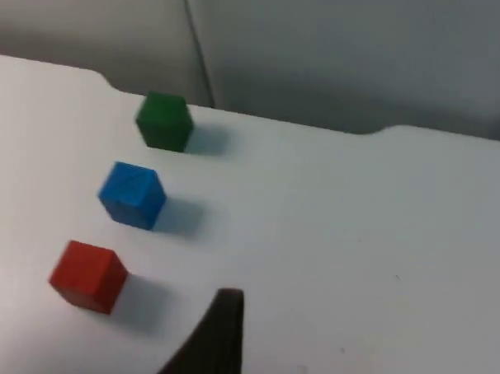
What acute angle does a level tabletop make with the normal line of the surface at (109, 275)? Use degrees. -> 2
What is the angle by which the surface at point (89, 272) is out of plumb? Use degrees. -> 90
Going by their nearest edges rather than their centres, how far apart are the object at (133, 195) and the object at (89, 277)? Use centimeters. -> 5.1
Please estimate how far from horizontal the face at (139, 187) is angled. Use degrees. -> 1
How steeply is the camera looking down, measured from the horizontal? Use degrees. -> 54
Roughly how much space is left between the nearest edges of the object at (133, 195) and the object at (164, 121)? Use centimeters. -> 6.1
